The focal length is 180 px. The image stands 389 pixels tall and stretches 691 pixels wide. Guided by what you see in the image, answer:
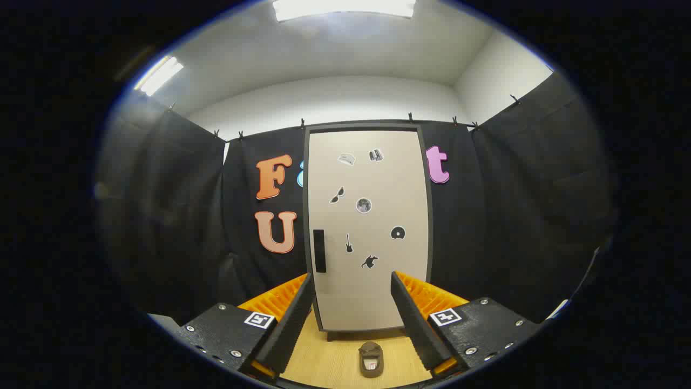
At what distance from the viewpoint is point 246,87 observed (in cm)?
153.7

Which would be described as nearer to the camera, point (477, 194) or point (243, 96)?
point (477, 194)

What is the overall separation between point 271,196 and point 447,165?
1.196 metres

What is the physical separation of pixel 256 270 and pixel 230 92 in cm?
254.4

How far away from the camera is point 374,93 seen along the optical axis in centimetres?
147.8

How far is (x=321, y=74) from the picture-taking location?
61.24 inches

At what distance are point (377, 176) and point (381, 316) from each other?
495mm

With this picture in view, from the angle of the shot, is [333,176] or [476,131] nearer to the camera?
[333,176]

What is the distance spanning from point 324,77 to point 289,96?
50.5 centimetres

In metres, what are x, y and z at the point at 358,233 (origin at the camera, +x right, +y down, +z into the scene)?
(0.023, 0.098, 0.467)

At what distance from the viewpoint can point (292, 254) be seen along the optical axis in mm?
980

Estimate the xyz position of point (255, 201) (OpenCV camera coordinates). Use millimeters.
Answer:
(-628, -3, 1058)

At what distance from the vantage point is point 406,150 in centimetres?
48.5

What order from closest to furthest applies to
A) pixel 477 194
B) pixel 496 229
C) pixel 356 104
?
pixel 496 229
pixel 477 194
pixel 356 104

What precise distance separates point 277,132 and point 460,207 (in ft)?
4.653

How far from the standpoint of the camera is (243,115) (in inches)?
60.57

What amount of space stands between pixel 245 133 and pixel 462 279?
2.105 m

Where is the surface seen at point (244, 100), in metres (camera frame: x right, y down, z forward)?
(-1.341, -1.481, 1.580)

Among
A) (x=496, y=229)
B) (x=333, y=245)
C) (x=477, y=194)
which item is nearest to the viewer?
(x=333, y=245)

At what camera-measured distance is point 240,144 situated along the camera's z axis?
1.126 meters

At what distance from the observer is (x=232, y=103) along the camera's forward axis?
1.595m

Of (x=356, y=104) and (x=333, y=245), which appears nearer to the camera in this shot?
(x=333, y=245)

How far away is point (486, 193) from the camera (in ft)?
3.114
